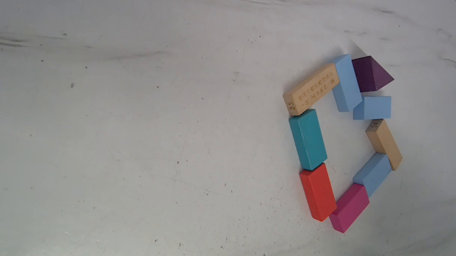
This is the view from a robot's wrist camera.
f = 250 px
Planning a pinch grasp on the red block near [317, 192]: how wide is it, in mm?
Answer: I'd say 34 mm.
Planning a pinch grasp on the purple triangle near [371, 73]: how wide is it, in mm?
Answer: I'd say 34 mm.
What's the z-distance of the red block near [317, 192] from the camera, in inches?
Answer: It's roughly 11.7 in from the lens.
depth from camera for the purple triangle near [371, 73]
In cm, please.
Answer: It's about 30.8 cm away.
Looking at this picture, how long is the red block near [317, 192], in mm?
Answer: Around 62 mm, longest side.
